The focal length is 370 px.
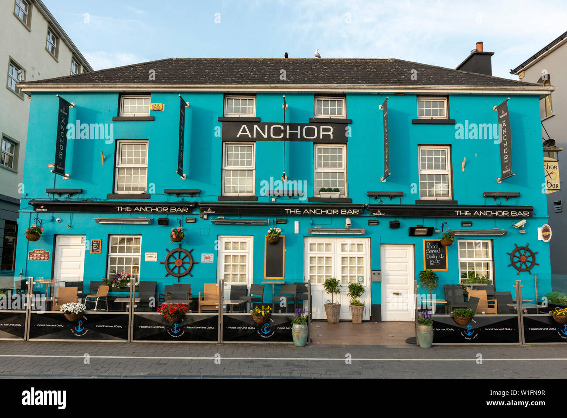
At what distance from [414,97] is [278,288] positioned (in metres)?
8.93

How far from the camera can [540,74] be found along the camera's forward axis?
2084cm

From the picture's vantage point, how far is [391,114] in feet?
46.9

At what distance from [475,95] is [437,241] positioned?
591 centimetres

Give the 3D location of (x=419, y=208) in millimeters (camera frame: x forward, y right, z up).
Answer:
(13547, 4933, 16)

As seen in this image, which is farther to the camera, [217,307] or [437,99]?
[437,99]

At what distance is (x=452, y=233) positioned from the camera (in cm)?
1330

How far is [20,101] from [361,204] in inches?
761

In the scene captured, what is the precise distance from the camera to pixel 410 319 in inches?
535

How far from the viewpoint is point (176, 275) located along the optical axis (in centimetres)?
1327

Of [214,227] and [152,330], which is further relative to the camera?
[214,227]

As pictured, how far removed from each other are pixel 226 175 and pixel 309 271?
15.5 ft

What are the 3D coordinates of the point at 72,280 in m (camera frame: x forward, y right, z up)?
(12.14, -6.86, -2.33)

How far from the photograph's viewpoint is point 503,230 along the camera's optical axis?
13.5 m

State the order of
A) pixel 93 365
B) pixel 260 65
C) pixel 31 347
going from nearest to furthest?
pixel 93 365
pixel 31 347
pixel 260 65

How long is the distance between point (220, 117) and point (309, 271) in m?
6.67

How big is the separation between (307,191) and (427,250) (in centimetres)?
484

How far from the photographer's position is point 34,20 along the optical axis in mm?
21234

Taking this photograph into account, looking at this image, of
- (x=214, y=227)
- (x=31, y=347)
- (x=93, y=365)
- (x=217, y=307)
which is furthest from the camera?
(x=214, y=227)

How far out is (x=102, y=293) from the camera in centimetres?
1252

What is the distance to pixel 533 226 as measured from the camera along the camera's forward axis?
44.8ft

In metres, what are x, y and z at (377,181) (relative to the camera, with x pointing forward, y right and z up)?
(13.90, 3.50, 1.01)

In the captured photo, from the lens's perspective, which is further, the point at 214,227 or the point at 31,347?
the point at 214,227
